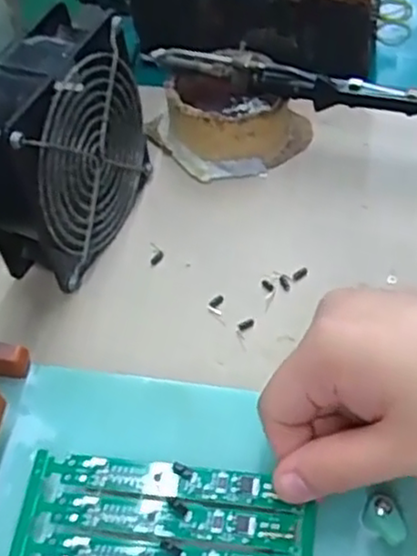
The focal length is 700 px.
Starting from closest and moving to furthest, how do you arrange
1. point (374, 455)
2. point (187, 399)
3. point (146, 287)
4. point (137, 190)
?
1. point (374, 455)
2. point (187, 399)
3. point (146, 287)
4. point (137, 190)

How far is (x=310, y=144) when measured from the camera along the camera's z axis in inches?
19.30

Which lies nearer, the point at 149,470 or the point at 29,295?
the point at 149,470

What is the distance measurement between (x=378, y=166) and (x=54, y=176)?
0.221 m

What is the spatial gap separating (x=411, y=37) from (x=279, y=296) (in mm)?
298

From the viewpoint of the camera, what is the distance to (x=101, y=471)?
0.302 meters

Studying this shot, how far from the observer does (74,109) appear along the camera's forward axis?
38.2 centimetres

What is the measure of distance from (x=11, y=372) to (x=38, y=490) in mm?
62

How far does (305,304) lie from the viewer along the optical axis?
402mm

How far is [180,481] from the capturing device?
0.298 m

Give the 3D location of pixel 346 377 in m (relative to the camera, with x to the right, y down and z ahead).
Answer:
(0.054, 0.039, 0.268)

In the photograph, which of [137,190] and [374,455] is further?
[137,190]

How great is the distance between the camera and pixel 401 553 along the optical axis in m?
0.297

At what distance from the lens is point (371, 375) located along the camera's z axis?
26.5 cm

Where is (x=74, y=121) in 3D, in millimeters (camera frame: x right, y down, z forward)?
(-71, -83, 384)

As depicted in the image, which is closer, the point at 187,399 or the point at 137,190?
the point at 187,399

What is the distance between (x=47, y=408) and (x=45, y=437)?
15 mm

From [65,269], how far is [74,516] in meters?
0.165

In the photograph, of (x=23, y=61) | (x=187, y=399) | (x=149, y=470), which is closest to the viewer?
(x=149, y=470)

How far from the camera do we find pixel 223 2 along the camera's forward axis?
519 millimetres

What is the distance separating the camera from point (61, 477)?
301mm

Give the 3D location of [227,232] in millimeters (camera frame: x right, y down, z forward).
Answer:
(12, -29, 449)

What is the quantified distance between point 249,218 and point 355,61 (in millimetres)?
168
